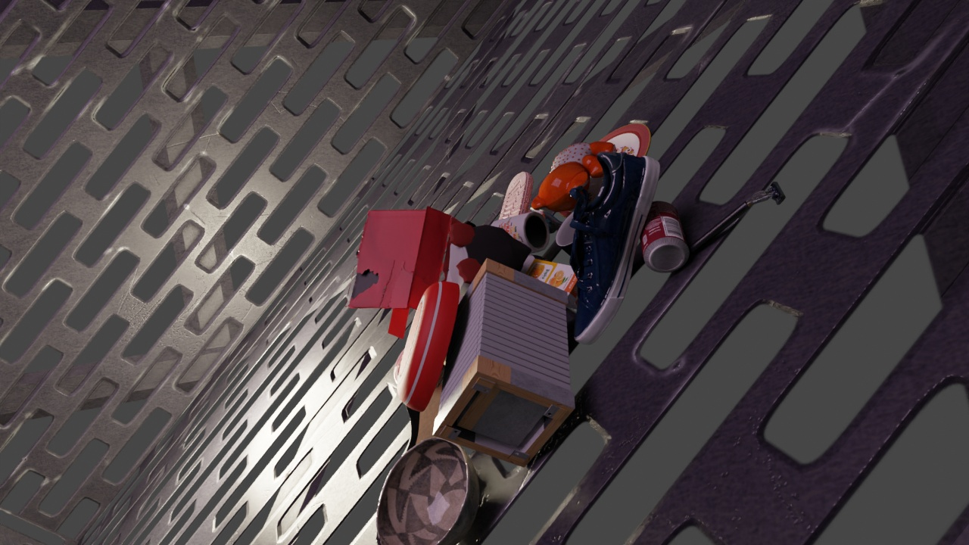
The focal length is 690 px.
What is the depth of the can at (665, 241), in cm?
102.3
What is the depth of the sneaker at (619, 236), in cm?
102.6
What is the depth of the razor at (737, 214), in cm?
95.6
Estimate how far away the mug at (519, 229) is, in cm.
130.9
